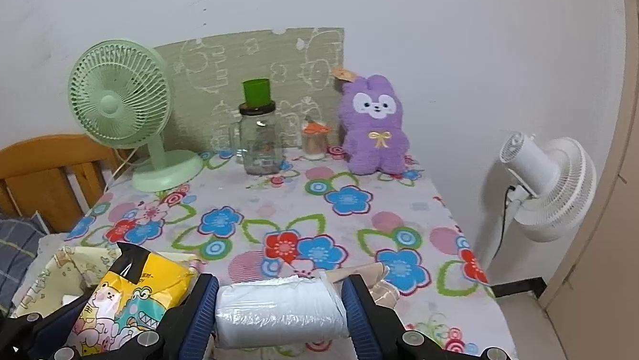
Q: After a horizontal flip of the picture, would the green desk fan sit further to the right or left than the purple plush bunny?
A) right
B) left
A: A) right
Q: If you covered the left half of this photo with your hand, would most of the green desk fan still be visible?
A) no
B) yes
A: A) no
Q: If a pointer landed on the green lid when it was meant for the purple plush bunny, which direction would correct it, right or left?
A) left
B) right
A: B) right
